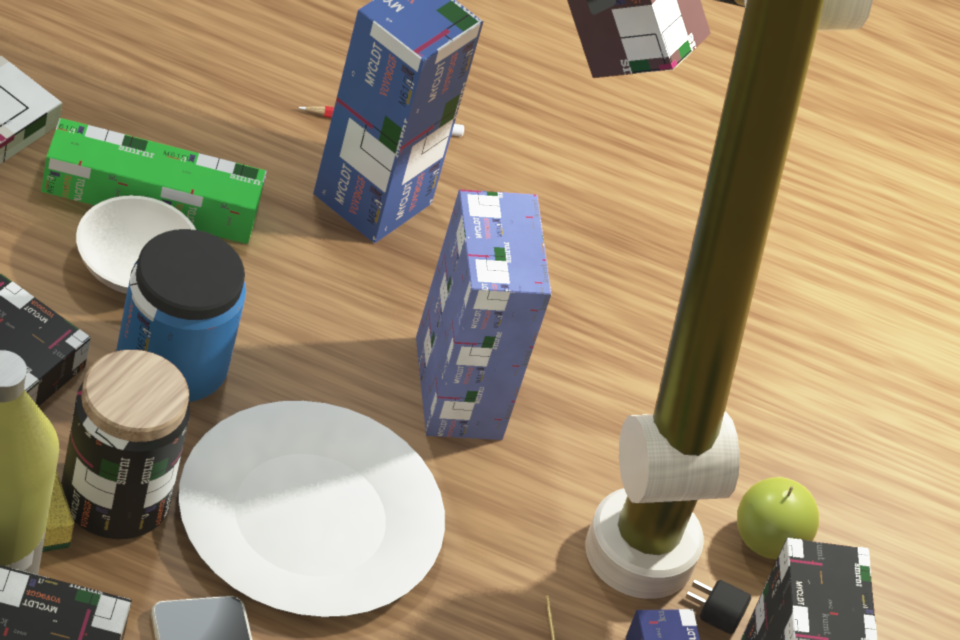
**If I'm looking through this camera, how far away is point (762,266)?**
Around 2.71 metres

**If I'm looking through this camera, how far away is the plug at (721,605)?**
Around 2.44 metres

**If I'm looking through this camera, how far away is the jar at (186,306)?**
Around 2.41 metres

**If I'm looking through this camera, how far away is point (240,485)?**
Around 2.45 metres

**If I'm looking through this camera, how far away is the box at (155,175)?**
Around 2.58 metres

**If I'm looking through this camera, how far away is point (784,537)?**
Around 2.47 metres

**what is distance of point (619,39) to the camera**
Around 2.48 metres

